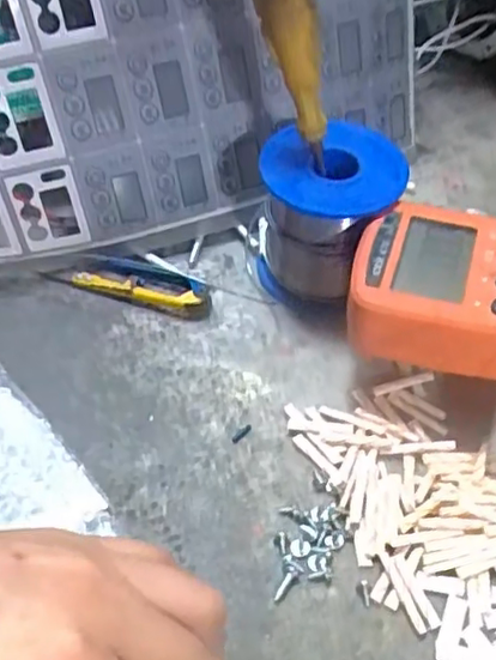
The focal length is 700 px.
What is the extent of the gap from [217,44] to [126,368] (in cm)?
15.7

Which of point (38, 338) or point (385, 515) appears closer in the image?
point (385, 515)

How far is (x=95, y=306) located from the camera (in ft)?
1.137

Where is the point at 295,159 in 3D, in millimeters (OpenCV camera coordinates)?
(22, -75, 327)

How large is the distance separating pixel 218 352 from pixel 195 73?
0.131m

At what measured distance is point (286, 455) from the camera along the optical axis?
29.5 cm

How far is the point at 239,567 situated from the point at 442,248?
6.06 inches

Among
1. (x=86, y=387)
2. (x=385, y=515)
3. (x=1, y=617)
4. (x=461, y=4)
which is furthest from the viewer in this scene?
(x=461, y=4)

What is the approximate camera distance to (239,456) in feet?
0.967

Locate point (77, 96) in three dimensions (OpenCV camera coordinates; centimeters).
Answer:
(-7.2, -9.8, 32.0)

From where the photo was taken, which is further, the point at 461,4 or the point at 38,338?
the point at 461,4

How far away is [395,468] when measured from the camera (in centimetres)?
28.6

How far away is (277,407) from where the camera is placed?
1.024 feet

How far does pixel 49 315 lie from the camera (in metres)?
0.345

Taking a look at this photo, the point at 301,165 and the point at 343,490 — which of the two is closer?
the point at 343,490

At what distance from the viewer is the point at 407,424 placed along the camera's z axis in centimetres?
30.1

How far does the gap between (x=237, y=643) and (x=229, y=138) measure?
0.240 metres

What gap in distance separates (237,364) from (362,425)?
0.215 feet

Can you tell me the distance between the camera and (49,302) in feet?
1.149

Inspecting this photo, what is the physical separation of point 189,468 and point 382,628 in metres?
0.100

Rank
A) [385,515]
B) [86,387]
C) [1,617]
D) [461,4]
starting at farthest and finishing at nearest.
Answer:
[461,4] > [86,387] > [385,515] > [1,617]

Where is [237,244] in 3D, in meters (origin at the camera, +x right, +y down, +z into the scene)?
(-0.005, -0.043, 0.377)

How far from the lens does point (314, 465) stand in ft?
0.952
